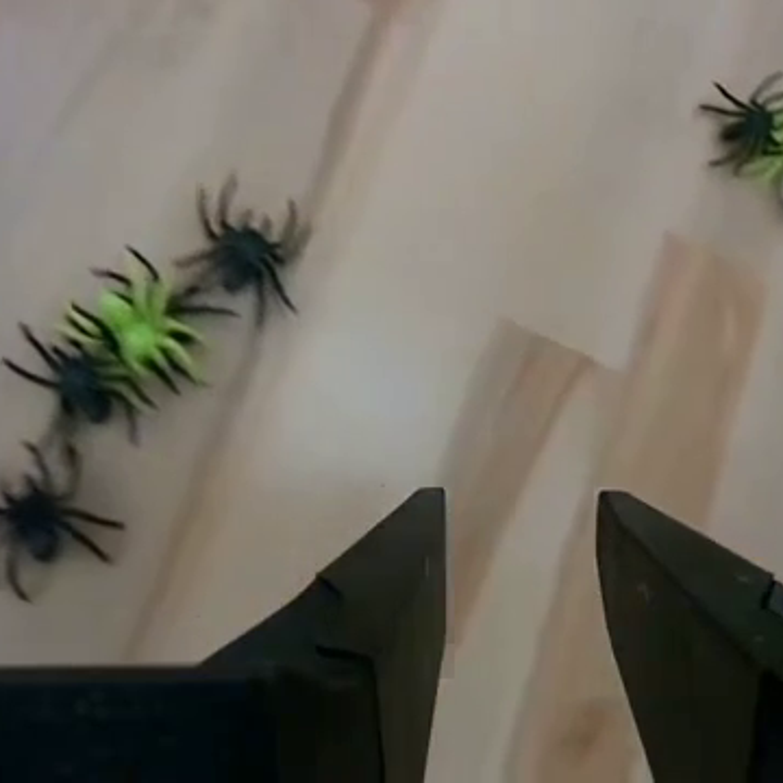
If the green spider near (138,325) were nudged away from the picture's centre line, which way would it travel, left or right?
left
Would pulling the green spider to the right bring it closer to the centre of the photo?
yes
